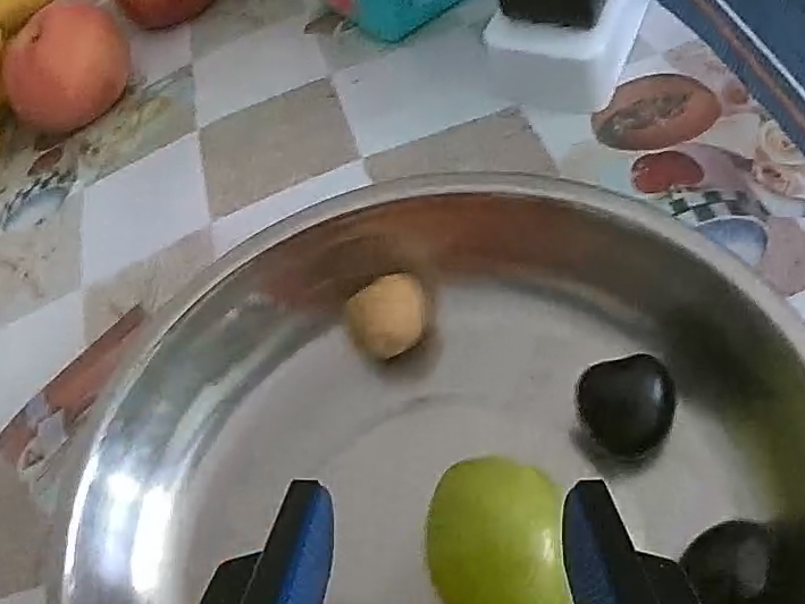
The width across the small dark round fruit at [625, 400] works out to three centimetres.
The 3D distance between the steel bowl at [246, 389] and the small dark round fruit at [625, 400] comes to twelve centimetres.
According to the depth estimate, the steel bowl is twenty-two centimetres from the camera.
